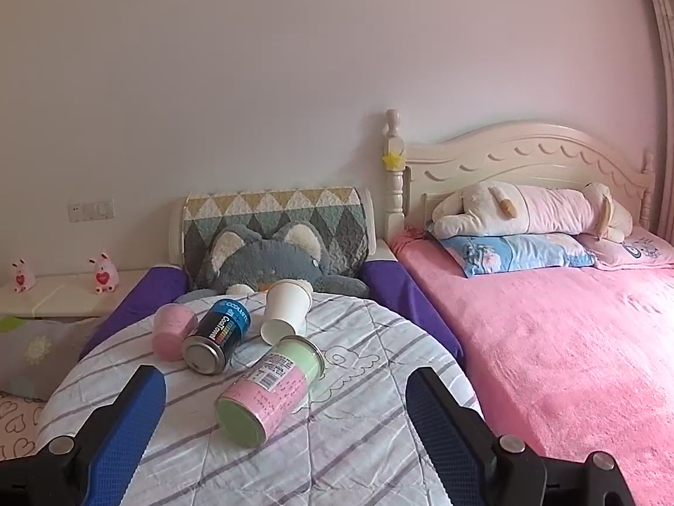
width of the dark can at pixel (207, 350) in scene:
5.9 cm
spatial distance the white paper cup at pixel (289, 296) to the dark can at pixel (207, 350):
15.6 cm
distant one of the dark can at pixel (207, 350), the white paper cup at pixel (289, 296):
the white paper cup
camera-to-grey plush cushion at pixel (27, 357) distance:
100.7 cm
